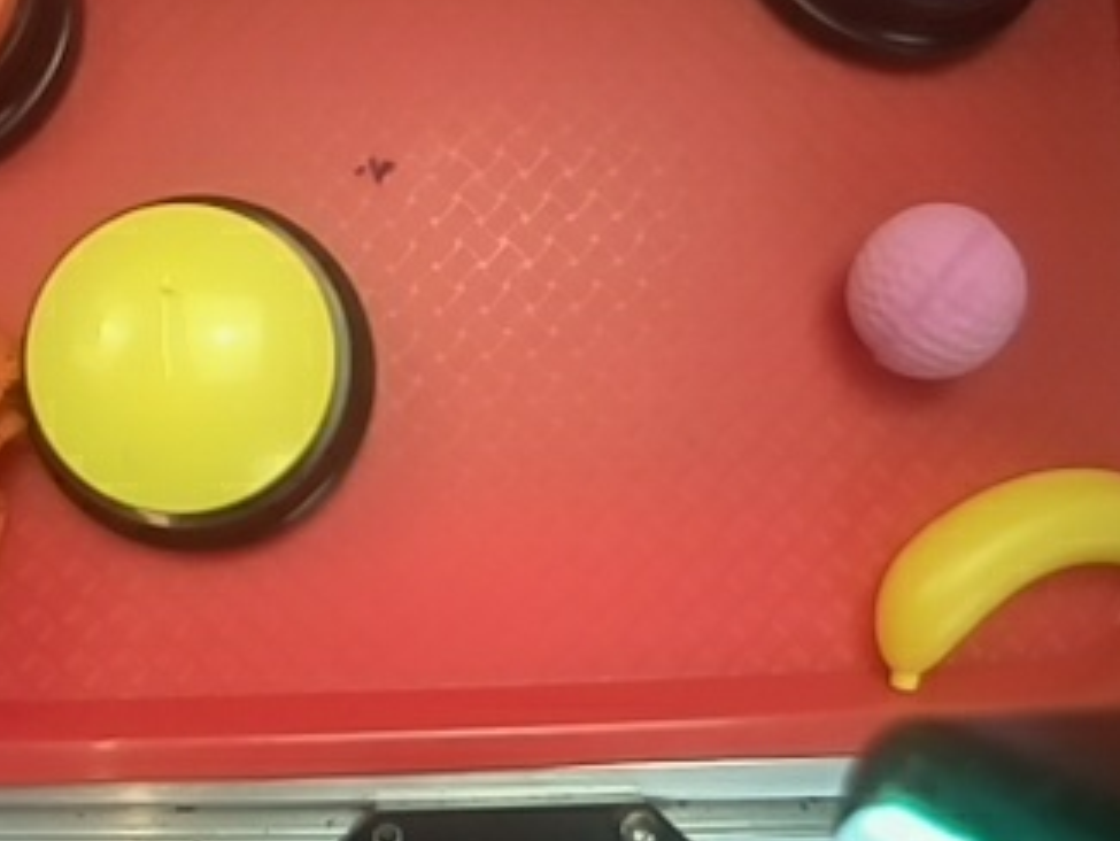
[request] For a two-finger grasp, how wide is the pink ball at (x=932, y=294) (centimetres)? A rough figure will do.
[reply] It's about 4 centimetres across.
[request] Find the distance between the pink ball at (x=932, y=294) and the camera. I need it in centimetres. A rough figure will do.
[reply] Depth: 26 centimetres.
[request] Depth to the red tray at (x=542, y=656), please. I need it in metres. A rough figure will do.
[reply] It's 0.30 metres away.
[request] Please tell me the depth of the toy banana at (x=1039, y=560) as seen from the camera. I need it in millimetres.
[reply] Its depth is about 280 millimetres.
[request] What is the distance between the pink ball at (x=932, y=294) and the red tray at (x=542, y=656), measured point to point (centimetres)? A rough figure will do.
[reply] Roughly 13 centimetres.
